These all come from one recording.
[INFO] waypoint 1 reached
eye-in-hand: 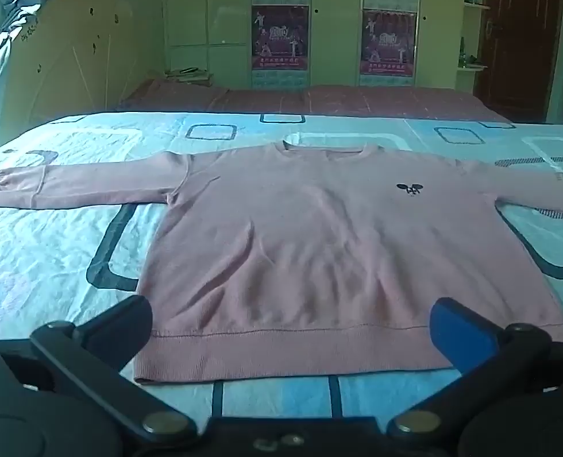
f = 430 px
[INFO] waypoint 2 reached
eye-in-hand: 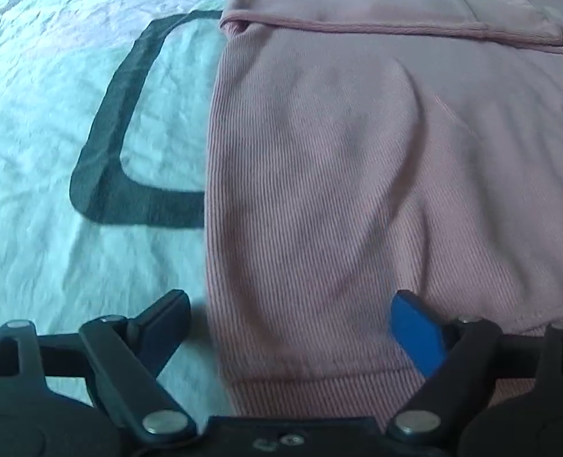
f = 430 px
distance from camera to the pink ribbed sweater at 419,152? 0.7 ft
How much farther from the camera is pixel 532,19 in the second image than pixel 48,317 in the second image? 0.7 ft
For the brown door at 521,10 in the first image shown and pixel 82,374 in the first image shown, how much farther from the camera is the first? 9.2 ft
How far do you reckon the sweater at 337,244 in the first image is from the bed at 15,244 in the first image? 1.4 ft
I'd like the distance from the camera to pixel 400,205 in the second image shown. 0.6 ft
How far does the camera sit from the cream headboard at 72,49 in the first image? 4.5 ft
